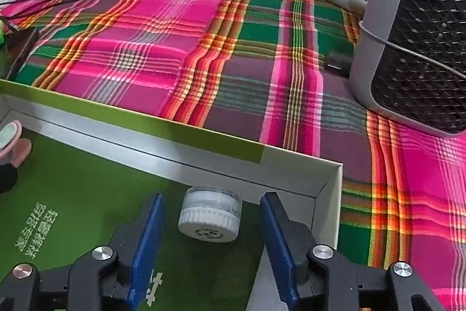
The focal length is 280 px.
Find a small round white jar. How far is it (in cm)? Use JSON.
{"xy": [210, 218], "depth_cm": 11.3}
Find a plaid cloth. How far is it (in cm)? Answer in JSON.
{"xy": [167, 44], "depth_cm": 23.0}
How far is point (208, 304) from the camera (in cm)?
10.8
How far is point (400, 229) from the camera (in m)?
0.13
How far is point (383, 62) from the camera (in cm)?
14.4
